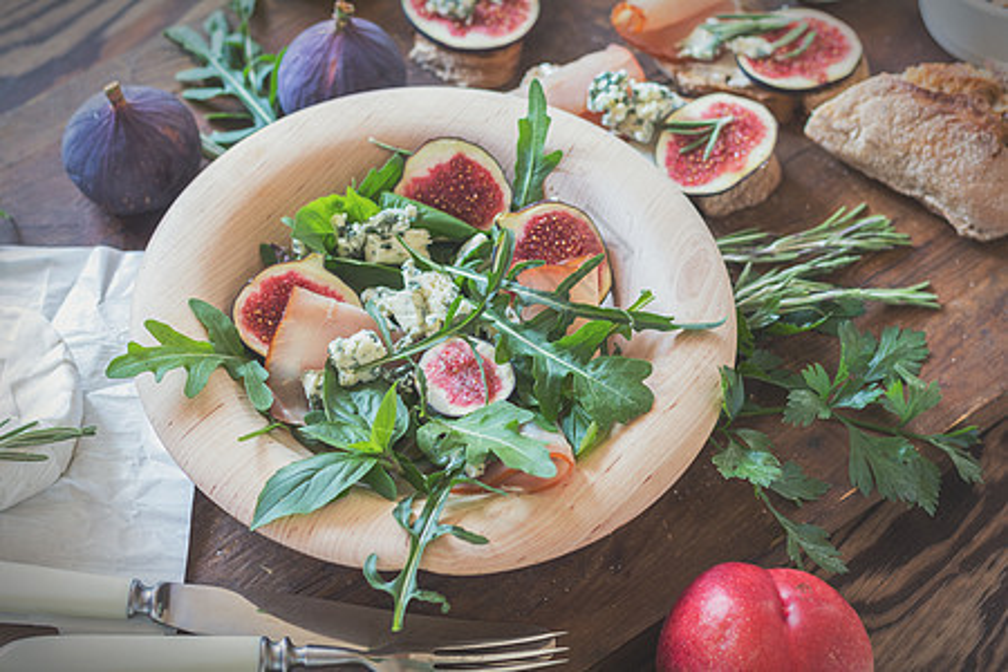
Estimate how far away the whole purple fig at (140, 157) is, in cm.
55.0
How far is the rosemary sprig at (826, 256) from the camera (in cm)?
55.2
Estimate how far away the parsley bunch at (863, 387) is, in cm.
50.8
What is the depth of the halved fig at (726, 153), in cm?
57.6
